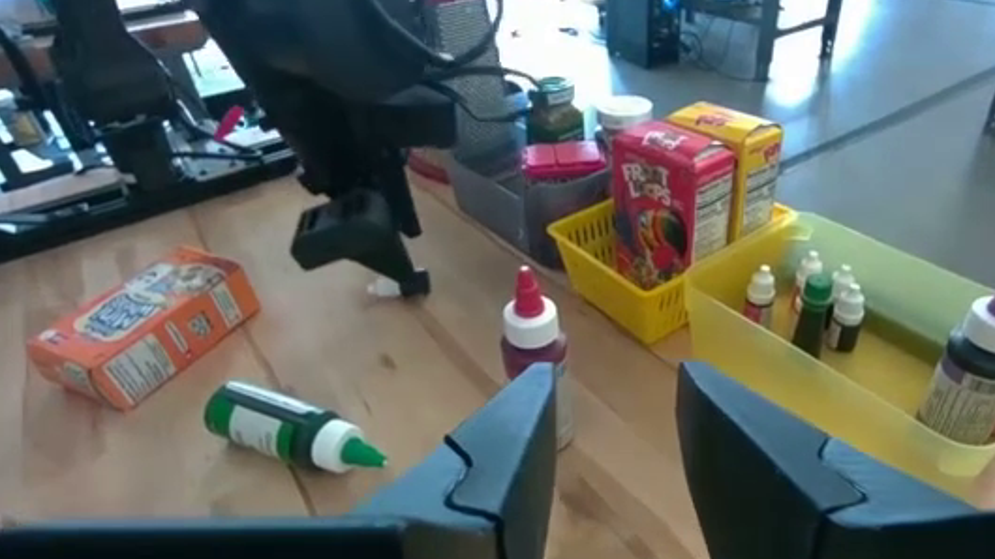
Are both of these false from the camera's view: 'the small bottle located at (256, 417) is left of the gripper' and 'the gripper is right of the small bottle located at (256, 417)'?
No.
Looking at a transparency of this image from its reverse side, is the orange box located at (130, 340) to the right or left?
Right.
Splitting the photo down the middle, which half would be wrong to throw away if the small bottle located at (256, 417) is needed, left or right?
Left.
